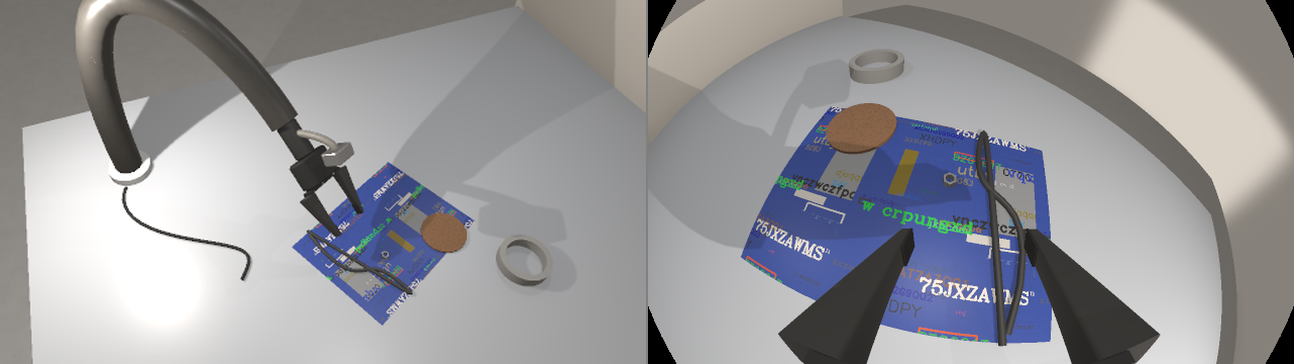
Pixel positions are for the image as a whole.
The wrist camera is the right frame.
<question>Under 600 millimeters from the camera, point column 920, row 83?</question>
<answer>yes</answer>
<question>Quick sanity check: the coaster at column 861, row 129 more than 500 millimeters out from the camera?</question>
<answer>no</answer>
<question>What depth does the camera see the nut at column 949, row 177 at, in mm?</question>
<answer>219 millimeters</answer>
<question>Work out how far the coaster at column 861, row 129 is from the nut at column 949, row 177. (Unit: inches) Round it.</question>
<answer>5 inches</answer>
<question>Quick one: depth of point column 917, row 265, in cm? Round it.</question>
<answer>16 centimeters</answer>
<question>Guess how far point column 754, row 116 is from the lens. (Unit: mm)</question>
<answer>209 millimeters</answer>
